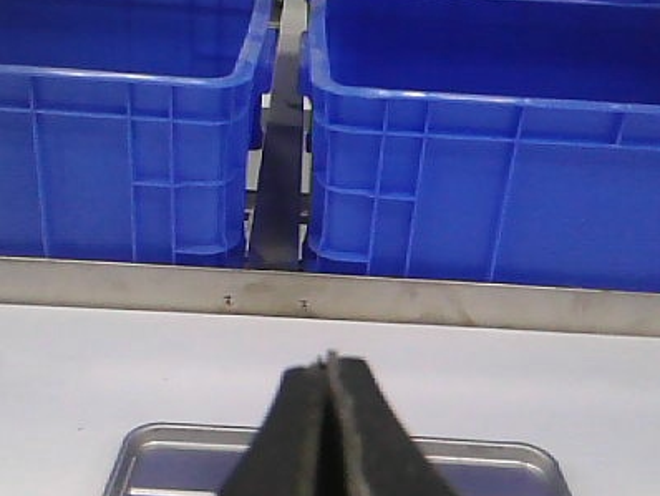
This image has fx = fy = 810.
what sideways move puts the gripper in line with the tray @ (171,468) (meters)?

0.077 m left

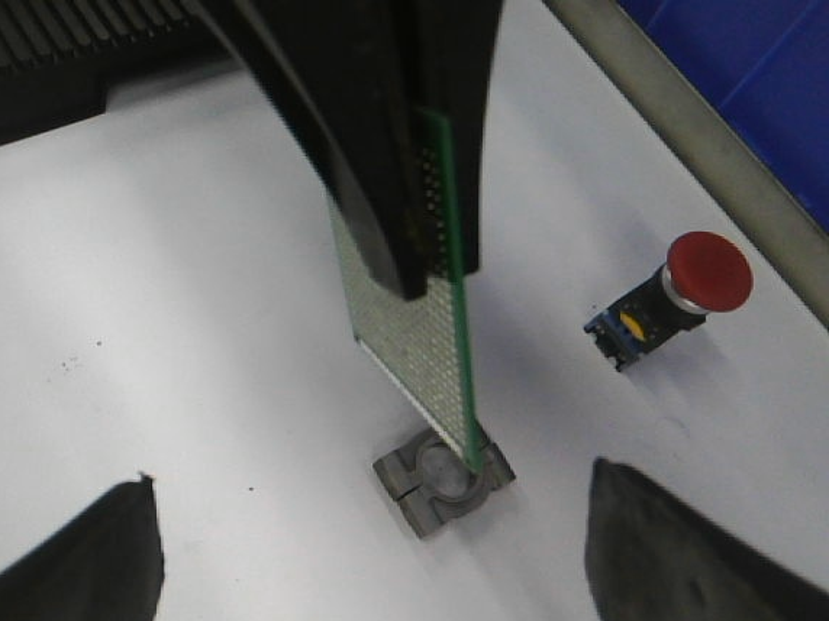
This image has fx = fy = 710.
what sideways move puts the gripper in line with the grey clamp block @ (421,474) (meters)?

0.023 m right

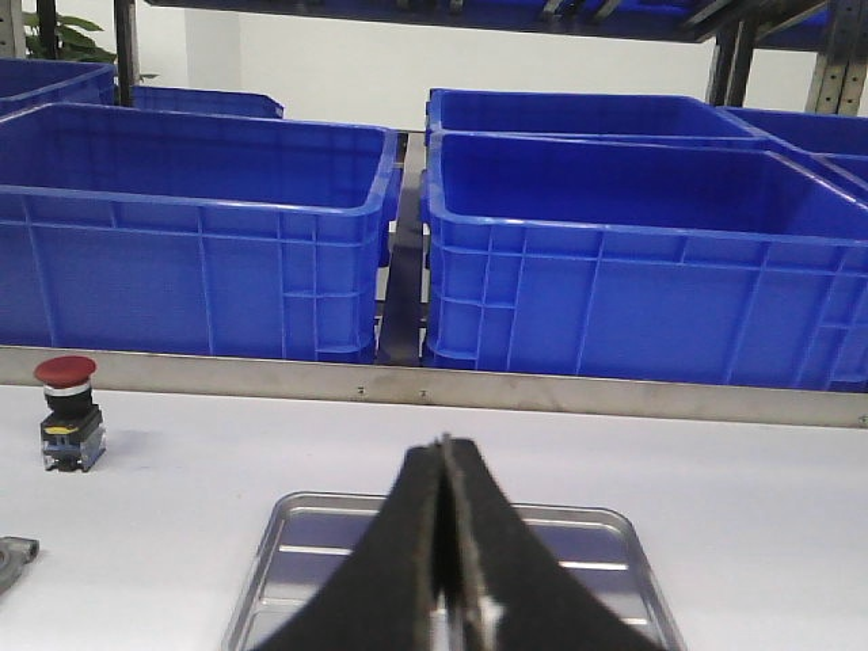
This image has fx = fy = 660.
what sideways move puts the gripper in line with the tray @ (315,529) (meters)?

0.076 m left

